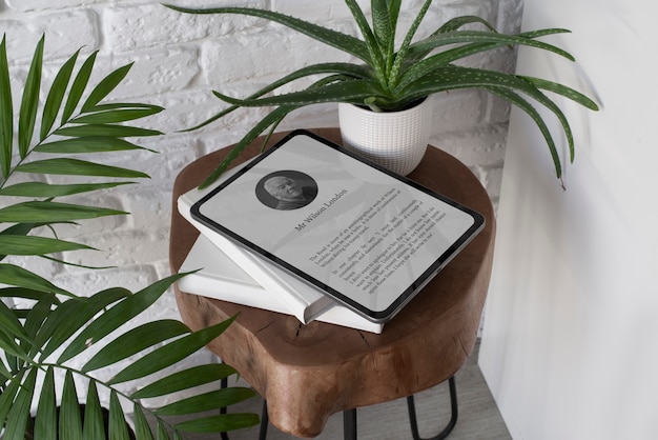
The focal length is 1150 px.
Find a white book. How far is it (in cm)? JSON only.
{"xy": [247, 287], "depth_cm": 120.0}
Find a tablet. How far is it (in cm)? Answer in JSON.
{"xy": [341, 223], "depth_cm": 122.0}
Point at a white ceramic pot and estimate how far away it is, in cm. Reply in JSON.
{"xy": [388, 135], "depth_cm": 128.8}
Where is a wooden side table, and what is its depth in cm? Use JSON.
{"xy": [349, 353], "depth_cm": 116.0}
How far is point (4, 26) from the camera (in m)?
1.33
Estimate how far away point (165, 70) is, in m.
1.42
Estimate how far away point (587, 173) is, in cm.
132.0
